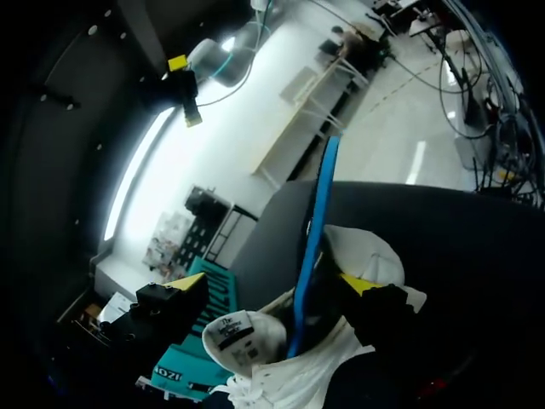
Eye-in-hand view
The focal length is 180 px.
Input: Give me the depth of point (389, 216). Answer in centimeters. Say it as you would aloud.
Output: twenty centimetres
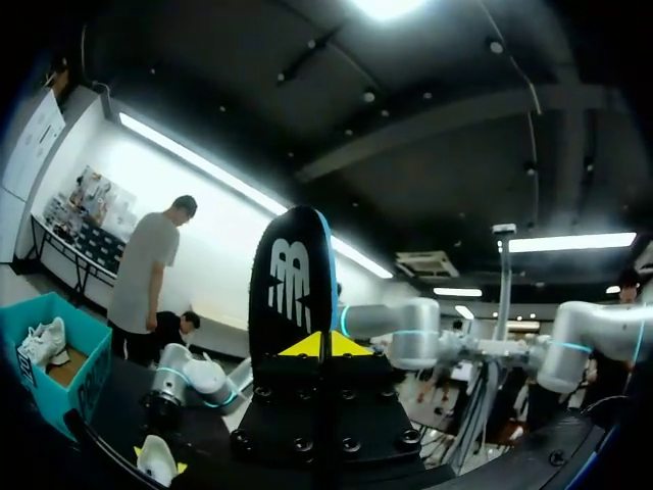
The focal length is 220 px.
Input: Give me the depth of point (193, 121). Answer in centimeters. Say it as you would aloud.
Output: two hundred twenty-seven centimetres
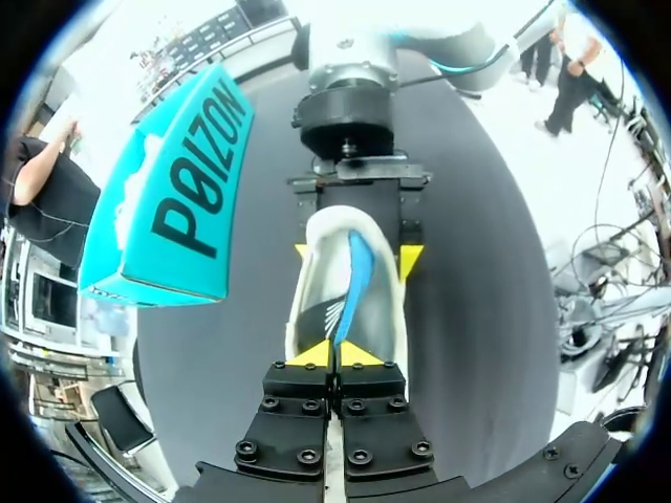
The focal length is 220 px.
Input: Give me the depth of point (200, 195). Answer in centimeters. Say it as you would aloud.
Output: twenty-four centimetres
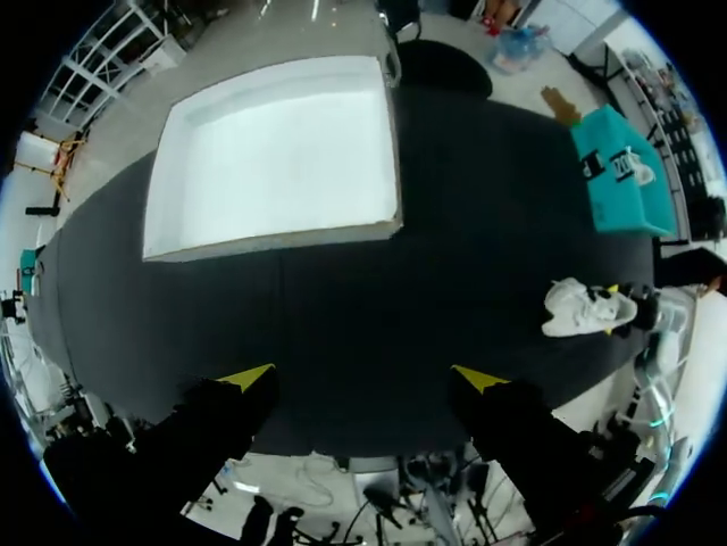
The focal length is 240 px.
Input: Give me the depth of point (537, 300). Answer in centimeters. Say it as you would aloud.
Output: thirty-six centimetres
